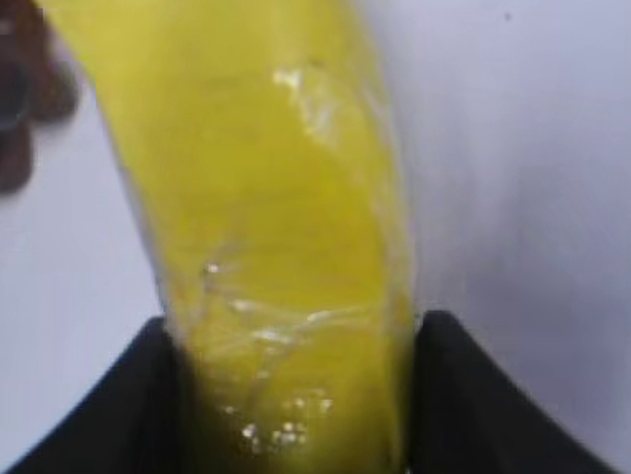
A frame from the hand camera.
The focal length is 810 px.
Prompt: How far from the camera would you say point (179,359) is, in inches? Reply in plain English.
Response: Approximately 4.1 in.

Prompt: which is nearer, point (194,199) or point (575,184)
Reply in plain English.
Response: That would be point (194,199).

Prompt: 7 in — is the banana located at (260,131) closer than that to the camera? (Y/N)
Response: Y

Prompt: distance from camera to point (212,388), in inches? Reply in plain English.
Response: Approximately 3.9 in.

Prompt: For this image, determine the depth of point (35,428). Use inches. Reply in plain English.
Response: Approximately 5.9 in.

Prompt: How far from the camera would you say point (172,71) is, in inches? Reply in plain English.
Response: That's 3.6 in.

